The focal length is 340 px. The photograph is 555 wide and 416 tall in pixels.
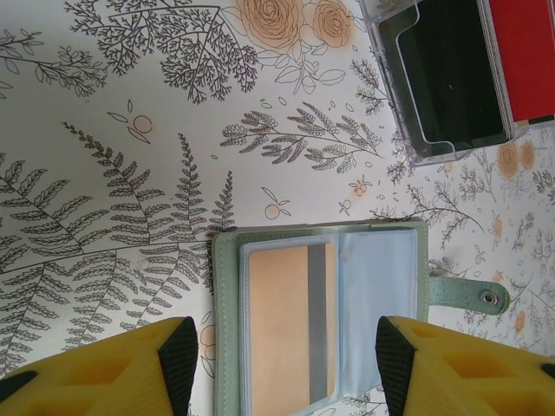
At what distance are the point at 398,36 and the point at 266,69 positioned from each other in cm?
9.4

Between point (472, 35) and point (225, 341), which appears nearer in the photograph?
point (225, 341)

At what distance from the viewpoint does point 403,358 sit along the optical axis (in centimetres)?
7.4

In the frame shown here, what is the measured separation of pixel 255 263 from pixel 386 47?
162 mm

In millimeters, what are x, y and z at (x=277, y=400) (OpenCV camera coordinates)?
(-1, 97, 169)

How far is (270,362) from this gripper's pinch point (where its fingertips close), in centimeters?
8.4

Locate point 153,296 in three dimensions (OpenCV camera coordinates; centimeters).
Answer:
(-5.4, 3.8, 14.5)

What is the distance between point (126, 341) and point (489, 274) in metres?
0.31

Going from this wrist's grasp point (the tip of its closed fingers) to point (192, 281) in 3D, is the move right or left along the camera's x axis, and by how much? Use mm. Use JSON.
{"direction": "left", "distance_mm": 42}

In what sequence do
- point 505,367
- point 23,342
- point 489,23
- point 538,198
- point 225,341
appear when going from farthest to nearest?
point 538,198 > point 489,23 > point 225,341 > point 23,342 > point 505,367

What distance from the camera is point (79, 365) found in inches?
2.61

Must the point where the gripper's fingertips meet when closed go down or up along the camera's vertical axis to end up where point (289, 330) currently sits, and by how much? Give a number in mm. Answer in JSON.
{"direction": "down", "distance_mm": 28}

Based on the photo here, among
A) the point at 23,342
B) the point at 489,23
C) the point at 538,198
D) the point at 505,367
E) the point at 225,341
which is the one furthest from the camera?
the point at 538,198

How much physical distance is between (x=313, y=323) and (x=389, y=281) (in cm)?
6.3

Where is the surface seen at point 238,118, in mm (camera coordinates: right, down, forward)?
(-20, -44, 164)

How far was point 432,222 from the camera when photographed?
0.819 ft

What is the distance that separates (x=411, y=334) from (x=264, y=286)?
0.308ft

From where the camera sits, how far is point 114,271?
0.447 ft

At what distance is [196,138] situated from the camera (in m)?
0.15

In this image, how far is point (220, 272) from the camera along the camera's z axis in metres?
0.15

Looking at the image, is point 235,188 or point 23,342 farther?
point 235,188

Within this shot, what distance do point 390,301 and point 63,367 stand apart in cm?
19.0

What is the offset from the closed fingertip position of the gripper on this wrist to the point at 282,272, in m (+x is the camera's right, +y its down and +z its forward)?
(-0.001, -0.003, 0.075)

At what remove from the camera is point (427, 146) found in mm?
228

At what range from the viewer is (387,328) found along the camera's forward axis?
0.279ft

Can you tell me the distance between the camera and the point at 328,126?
19.4cm

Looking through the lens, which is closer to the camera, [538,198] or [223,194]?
[223,194]
